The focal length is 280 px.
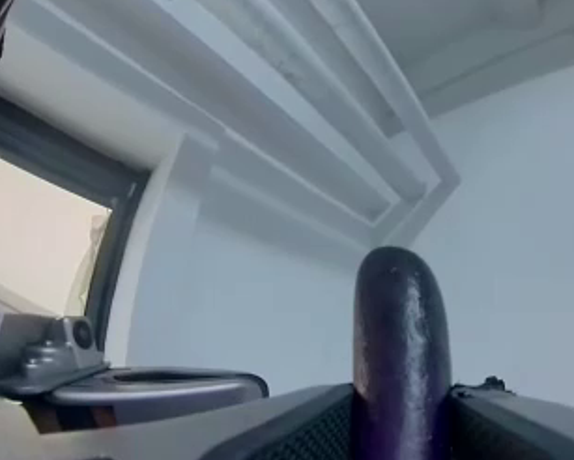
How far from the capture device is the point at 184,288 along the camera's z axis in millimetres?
701

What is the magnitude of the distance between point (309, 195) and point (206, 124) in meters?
0.523

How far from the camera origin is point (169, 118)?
31.69 inches

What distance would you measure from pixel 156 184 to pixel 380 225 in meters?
1.052

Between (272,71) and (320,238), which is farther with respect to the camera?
(320,238)

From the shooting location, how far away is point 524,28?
47.78 inches

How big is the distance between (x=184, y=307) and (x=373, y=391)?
666mm

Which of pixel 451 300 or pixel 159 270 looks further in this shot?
pixel 451 300

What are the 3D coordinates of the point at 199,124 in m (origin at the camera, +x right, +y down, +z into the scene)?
(-0.269, -0.306, 0.865)

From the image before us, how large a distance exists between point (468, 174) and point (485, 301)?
0.622 meters

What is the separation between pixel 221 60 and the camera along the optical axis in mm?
878

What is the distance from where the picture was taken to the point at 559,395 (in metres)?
0.557

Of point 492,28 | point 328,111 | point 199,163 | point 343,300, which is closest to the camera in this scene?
point 199,163

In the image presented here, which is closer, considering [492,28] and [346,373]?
[346,373]

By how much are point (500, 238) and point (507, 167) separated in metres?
0.354

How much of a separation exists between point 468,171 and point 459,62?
100.8 cm

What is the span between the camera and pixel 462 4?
1.377 meters

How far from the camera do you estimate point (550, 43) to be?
105.8 cm

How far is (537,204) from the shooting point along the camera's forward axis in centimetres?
83.1

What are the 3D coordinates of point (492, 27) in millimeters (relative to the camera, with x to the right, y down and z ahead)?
(1286, -1514, 1407)

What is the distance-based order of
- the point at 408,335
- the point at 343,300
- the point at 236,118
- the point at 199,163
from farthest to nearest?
the point at 343,300 → the point at 236,118 → the point at 199,163 → the point at 408,335

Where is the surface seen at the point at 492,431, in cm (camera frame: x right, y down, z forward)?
(5.4, 6.0, 5.5)

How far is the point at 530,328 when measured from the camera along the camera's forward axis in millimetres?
721
